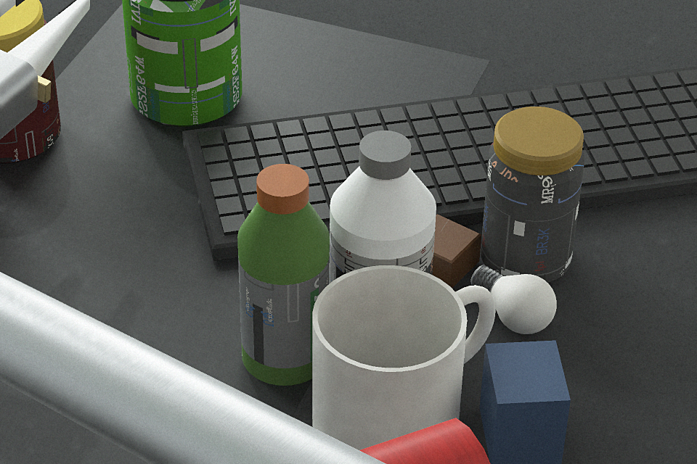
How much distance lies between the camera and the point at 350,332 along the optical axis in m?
1.043

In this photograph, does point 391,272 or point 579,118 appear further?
point 579,118

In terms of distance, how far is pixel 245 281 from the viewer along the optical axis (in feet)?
3.357

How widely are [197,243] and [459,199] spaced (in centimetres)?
17.9

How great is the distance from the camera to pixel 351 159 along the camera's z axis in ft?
3.957

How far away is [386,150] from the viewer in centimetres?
100.2

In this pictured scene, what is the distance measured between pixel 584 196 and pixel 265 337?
0.272 meters

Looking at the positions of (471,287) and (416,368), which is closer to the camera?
(416,368)

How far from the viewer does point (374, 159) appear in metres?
0.995

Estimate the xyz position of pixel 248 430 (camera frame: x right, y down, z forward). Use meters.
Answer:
(-0.041, 0.081, 0.704)

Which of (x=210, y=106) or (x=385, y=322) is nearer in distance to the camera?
(x=385, y=322)

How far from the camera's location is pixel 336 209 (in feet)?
3.363

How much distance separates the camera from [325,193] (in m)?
1.182

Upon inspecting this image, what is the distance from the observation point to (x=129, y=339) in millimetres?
769

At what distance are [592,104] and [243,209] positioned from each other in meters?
0.274

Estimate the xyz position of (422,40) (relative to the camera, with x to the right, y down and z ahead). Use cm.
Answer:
(5.7, -14.9, 134.8)

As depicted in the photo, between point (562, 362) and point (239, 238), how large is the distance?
22.2 cm
